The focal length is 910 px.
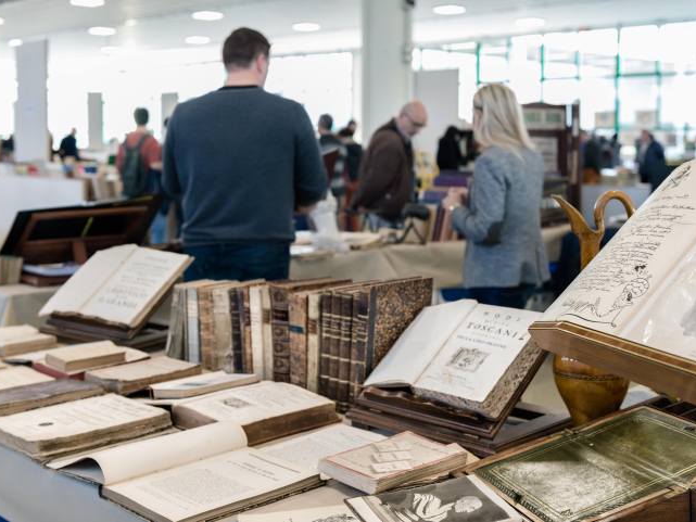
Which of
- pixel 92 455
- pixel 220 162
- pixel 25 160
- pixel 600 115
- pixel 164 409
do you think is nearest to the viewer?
pixel 92 455

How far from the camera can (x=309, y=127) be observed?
2841mm

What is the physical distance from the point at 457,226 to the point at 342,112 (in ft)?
51.3

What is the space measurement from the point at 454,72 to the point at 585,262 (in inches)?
341

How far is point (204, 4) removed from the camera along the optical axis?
1210cm

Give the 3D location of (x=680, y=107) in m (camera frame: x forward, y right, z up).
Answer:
(15.16, 5.55, 2.56)

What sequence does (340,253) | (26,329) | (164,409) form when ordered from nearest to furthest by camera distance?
(164,409)
(26,329)
(340,253)

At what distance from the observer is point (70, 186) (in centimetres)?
698

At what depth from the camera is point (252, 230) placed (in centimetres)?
281

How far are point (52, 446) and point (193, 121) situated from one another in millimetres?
1535

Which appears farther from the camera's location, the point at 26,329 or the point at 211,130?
the point at 211,130

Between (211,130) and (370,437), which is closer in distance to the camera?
(370,437)

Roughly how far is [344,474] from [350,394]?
471 millimetres

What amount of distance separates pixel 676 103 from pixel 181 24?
8.20 meters

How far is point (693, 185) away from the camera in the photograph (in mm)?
1140

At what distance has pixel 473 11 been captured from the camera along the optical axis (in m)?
12.8

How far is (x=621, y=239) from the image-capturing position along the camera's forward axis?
116cm

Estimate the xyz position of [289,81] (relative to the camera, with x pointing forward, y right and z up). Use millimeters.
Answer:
(19120, -1236, 3778)

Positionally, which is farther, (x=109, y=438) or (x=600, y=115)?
(x=600, y=115)

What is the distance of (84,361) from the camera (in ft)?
6.43

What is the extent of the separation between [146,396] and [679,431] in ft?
3.38

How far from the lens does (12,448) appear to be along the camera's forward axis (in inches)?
59.6

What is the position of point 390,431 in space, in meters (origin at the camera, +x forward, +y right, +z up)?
(1.59, 0.07, -0.30)
